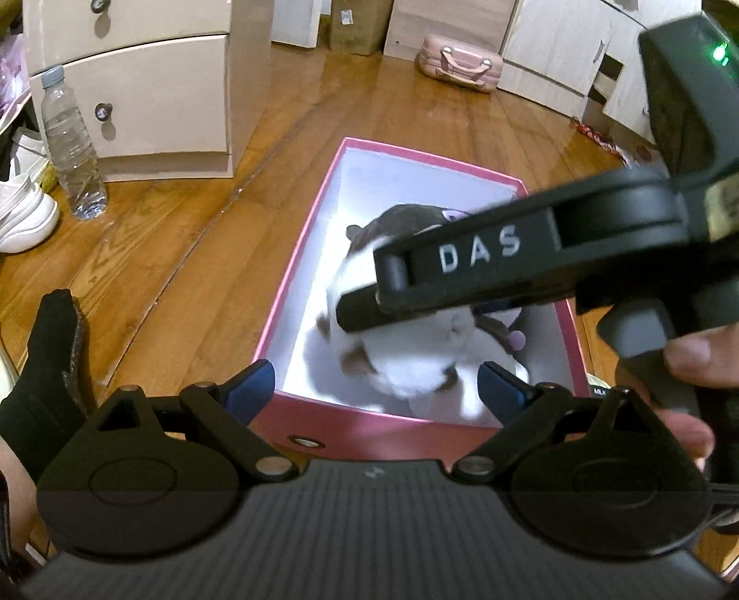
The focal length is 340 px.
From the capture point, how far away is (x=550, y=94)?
106.7 centimetres

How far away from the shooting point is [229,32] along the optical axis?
0.902 ft

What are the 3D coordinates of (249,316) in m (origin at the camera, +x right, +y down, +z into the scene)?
(-0.115, 0.020, 0.310)

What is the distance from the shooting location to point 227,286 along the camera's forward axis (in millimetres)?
327

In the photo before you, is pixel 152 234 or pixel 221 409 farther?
pixel 152 234

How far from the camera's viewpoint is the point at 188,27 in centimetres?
25.4

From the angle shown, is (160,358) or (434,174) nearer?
(160,358)

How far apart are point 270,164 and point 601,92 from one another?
1238mm

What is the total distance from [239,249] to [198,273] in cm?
5.4

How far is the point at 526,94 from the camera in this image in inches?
43.06

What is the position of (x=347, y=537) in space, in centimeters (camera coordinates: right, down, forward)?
(-0.4, 3.8, 4.4)

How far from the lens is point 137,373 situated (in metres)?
0.250

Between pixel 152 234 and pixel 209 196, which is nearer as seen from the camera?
pixel 152 234

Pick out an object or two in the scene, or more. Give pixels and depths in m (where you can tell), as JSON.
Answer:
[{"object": "cream drawer cabinet", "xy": [137, 93], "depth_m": 0.297}, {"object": "plastic water bottle", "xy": [70, 143]}, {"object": "pink case", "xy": [462, 62], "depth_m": 0.903}, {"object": "white plush", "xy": [406, 365]}, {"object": "pink box", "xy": [296, 259], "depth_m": 0.211}]

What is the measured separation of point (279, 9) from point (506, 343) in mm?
1368

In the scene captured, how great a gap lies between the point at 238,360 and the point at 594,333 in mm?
405

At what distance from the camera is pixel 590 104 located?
1.039m

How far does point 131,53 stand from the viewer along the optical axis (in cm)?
25.3
